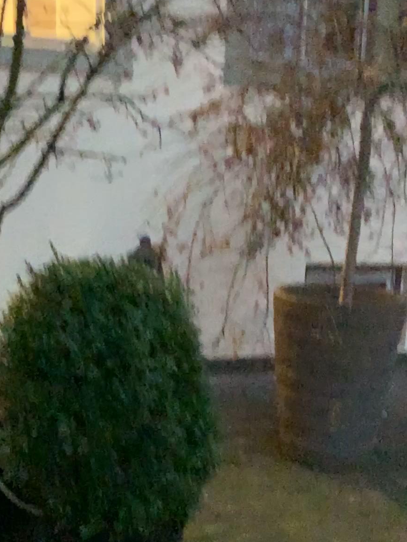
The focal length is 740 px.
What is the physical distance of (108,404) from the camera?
1796 millimetres

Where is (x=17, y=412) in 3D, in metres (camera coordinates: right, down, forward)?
(-0.48, 0.36, 1.88)

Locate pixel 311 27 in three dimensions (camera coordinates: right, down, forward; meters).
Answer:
(0.36, -0.80, 2.51)

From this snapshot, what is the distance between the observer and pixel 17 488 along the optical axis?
6.62 feet

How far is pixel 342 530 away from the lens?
253 centimetres

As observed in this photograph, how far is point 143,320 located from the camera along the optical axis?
1848mm

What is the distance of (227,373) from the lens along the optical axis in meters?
4.19

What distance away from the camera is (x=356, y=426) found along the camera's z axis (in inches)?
122

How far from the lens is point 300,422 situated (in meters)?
3.14

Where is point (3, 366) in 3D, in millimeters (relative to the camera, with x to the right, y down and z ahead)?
(-517, 248, 1908)

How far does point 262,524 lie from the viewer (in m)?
2.54

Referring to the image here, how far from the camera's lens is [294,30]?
2.53 meters
